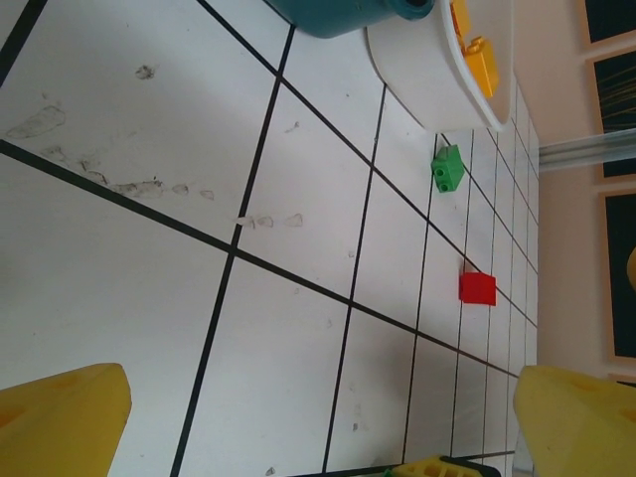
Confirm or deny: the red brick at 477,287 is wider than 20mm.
Yes
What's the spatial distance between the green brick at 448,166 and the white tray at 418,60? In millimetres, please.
125mm
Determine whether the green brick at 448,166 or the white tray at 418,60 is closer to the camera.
The white tray
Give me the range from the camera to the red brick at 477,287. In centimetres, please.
39.7cm
